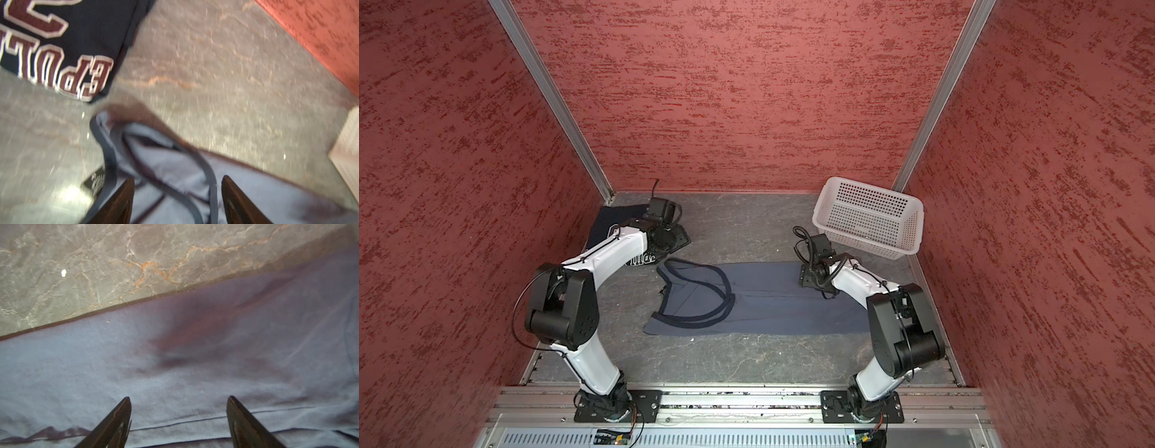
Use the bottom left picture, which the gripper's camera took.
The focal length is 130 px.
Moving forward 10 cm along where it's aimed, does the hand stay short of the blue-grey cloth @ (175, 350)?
No

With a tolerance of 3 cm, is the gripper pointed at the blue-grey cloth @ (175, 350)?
Yes

